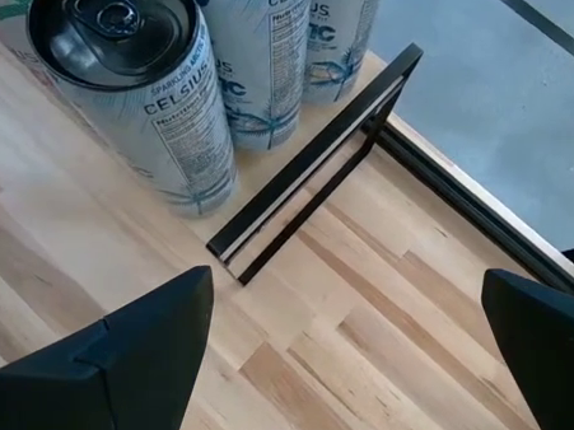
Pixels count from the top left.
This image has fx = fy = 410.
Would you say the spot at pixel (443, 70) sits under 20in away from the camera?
no
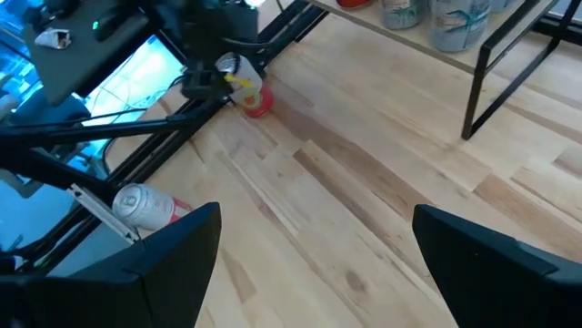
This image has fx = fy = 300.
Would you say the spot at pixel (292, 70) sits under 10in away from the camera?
no
